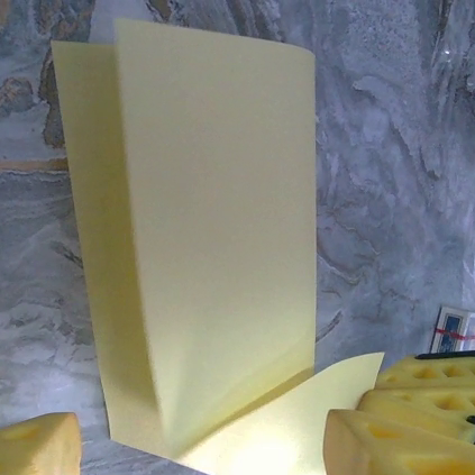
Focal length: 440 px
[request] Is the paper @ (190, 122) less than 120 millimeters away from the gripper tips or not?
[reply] yes
